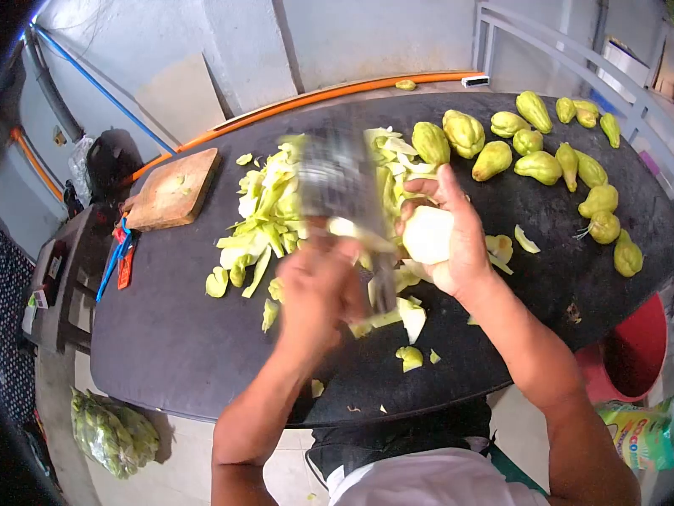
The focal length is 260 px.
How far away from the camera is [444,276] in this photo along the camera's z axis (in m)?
0.269

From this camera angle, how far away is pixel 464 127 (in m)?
0.406

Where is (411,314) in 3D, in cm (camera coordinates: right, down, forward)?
(9.9, 8.3, 33.2)

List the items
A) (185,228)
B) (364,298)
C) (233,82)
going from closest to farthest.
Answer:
(364,298)
(185,228)
(233,82)

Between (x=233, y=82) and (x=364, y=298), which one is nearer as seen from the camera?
(x=364, y=298)

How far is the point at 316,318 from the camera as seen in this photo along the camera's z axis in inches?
8.99

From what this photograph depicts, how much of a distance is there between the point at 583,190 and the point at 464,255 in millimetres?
490

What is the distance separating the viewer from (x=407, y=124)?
1.822 feet

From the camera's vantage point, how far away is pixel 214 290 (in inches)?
16.56

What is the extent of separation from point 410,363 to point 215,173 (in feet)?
2.001

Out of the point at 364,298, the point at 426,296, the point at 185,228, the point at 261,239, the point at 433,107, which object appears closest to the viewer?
the point at 364,298

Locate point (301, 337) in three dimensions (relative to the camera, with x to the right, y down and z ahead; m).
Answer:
(-0.035, 0.079, 0.234)

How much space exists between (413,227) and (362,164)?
84 mm

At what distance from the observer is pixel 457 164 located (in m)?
0.453

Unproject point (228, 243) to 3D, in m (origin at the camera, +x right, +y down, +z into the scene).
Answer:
(-0.194, -0.016, 0.436)

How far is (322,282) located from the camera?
0.232m

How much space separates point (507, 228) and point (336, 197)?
317 mm

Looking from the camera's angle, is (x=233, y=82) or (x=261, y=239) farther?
(x=233, y=82)

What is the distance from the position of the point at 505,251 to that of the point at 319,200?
0.310 metres

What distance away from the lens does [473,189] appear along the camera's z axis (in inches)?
16.69

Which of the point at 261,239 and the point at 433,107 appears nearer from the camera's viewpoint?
the point at 261,239

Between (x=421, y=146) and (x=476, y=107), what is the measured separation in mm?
356

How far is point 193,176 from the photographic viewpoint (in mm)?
573
